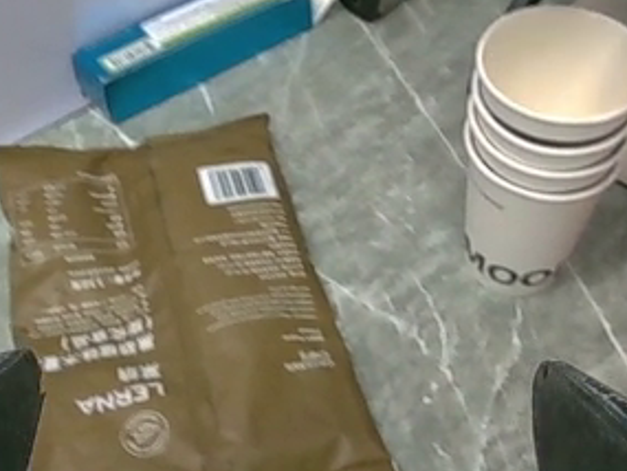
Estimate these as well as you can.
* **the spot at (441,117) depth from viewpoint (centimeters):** 65
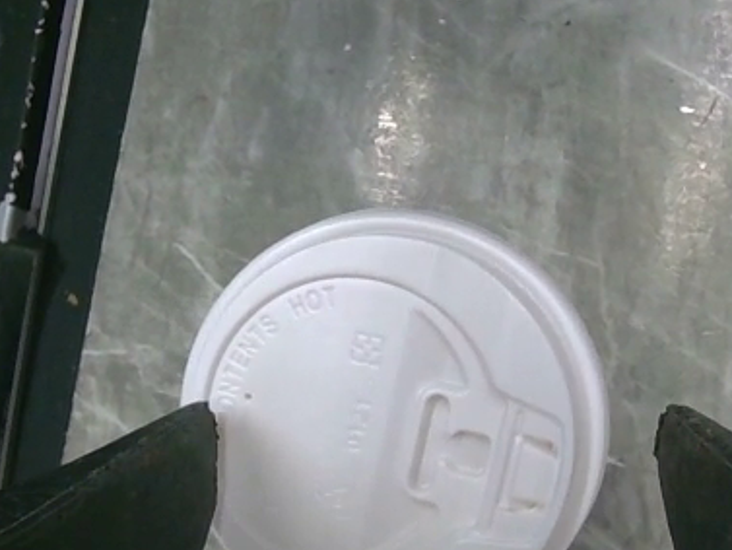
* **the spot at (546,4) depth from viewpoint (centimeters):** 27
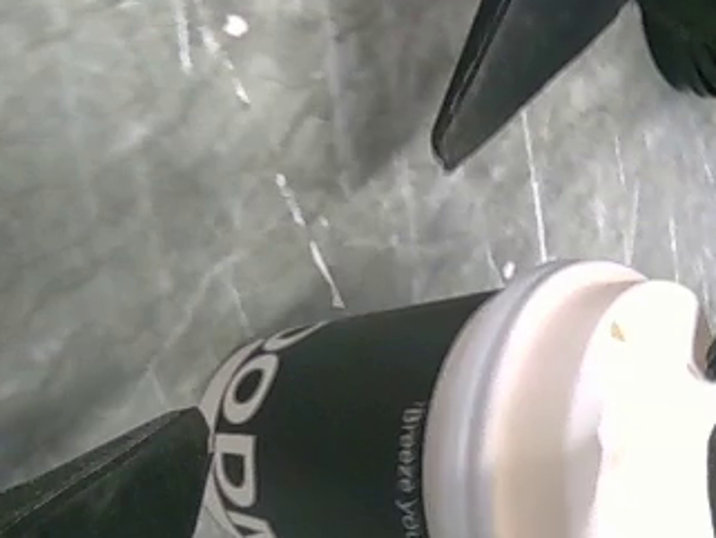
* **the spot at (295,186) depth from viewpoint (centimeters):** 27
